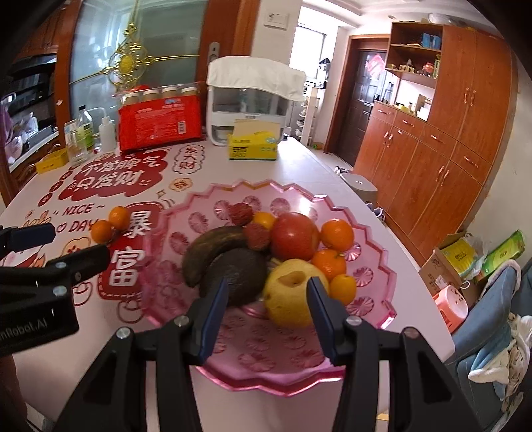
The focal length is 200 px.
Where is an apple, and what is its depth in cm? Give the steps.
Pixel: (294, 236)
Opposite edges: (270, 237), (319, 236)
Apparent span = √((319 - 270)² + (237 - 236)²) = 49 px
Actual span ≈ 6.0 cm
Depth = focal length · actual span / apparent span = 200 · 6.0 / 49 = 24.5 cm
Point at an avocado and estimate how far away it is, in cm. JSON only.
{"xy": [241, 276], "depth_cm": 19.3}
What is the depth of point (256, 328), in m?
0.192
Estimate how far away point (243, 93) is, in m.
0.505
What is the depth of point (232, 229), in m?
0.246
